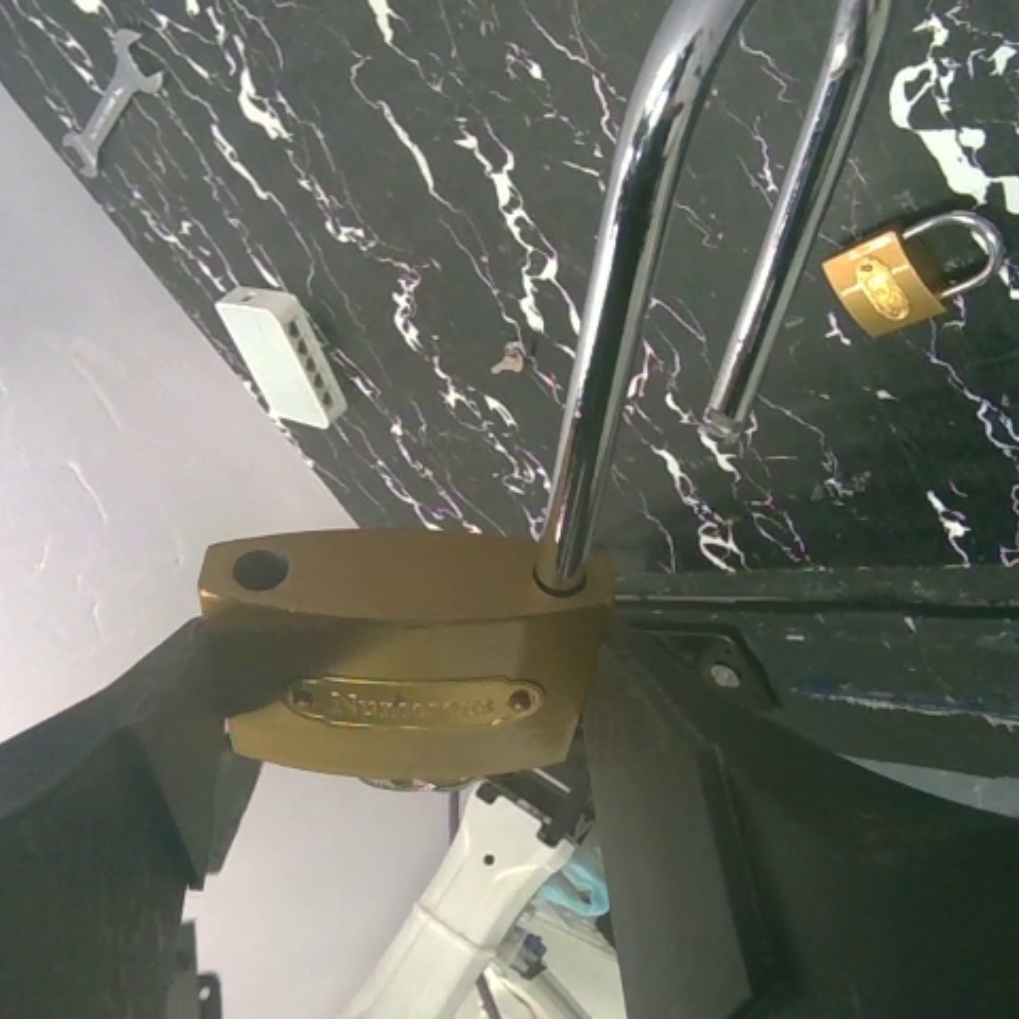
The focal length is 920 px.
(1) In OpenGL-style texture coordinates with v = 0 at the bottom of the image, which has the greater v, the large brass padlock at (406, 663) or the smaller brass padlock at (888, 281)? Return JSON.
Solution: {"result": "the smaller brass padlock"}
(2) Using a depth slice that isolates whichever of the smaller brass padlock at (888, 281) and the silver wrench at (132, 83) is nearer, would the slice contain the silver wrench at (132, 83)? Return JSON.
Solution: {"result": "no"}
(3) If this photo were printed on clear film and viewed from the back, would the smaller brass padlock at (888, 281) be on the left or right of the silver wrench at (132, 83)? Return JSON.
Solution: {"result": "left"}
(4) Would moving the gripper leftward in the image take it from the large brass padlock at (406, 663) toward the silver wrench at (132, 83)? Return JSON.
Solution: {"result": "yes"}
(5) Between the large brass padlock at (406, 663) and the smaller brass padlock at (888, 281), which would max() with key set to pixel x return, the large brass padlock at (406, 663) or the smaller brass padlock at (888, 281)? Return JSON.
Solution: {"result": "the smaller brass padlock"}
